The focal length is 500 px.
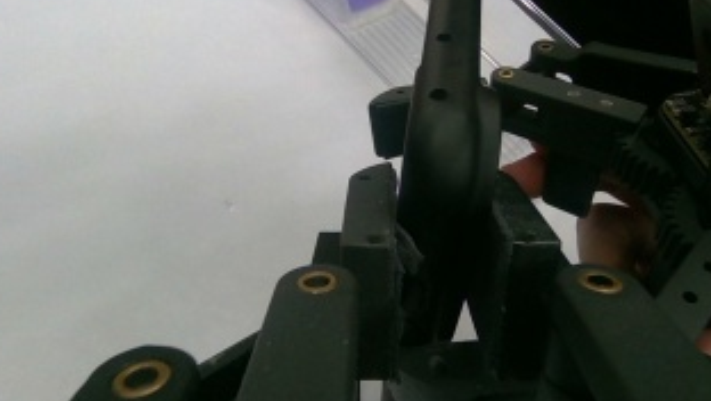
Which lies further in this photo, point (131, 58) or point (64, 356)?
point (131, 58)

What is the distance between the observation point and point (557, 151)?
6.26 inches

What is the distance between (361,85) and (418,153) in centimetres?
27.8

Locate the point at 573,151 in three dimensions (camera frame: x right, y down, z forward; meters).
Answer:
(0.070, -0.016, 0.156)

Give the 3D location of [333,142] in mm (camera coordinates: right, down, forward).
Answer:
(-13, -37, 314)

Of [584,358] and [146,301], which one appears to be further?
[146,301]

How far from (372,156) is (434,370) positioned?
0.239 meters

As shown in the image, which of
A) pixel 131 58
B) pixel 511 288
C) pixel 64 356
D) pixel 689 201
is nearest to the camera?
pixel 511 288

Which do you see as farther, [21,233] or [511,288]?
[21,233]

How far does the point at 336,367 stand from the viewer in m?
0.055

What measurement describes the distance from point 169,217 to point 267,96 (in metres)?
0.105

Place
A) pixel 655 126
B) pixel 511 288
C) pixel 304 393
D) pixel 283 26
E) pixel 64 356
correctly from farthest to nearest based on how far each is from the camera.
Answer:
pixel 283 26
pixel 64 356
pixel 655 126
pixel 511 288
pixel 304 393

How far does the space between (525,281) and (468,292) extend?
0.018m

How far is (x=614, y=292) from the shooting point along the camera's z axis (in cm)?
6.6

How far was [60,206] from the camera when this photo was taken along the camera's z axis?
0.232 metres

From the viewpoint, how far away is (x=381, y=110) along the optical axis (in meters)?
0.165

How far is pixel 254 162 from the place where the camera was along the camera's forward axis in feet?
0.932

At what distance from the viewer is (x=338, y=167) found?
305mm

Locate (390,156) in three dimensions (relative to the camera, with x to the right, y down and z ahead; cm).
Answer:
(1.3, -1.6, 17.8)

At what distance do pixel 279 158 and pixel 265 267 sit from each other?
0.233 ft

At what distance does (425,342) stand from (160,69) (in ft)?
0.854

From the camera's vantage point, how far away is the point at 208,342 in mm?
223

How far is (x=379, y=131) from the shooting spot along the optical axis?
170 millimetres
